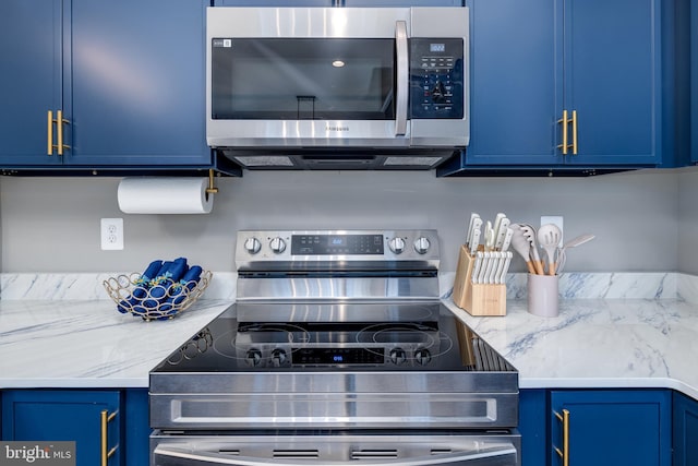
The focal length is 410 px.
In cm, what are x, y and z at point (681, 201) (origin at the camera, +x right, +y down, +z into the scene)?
(135, -13, 168)

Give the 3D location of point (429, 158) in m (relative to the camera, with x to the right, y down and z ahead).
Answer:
(0.28, -0.26, 1.46)

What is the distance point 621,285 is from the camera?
1667mm

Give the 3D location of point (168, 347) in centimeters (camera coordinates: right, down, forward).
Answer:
(-48, 30, 110)

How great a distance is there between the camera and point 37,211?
5.46ft

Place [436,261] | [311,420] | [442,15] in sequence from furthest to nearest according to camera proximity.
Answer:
[436,261]
[442,15]
[311,420]

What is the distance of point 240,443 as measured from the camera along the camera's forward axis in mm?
913

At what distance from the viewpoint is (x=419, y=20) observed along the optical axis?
1269mm

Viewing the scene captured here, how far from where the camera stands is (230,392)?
925 mm

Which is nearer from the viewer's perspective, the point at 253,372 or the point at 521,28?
the point at 253,372

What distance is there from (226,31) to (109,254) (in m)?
1.01

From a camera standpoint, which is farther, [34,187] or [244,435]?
[34,187]

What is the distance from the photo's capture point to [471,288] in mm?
1422

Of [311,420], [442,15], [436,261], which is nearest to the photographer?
[311,420]

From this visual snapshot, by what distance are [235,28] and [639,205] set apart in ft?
5.50

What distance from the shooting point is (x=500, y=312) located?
1.39m

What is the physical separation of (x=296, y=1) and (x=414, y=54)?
1.42ft

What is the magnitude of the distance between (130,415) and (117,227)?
37.4 inches

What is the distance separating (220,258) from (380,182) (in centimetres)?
71

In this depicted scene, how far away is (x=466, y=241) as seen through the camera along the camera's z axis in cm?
162

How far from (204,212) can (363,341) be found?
775mm

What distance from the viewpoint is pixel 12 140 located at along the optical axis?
4.34 ft

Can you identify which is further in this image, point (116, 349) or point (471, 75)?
point (471, 75)
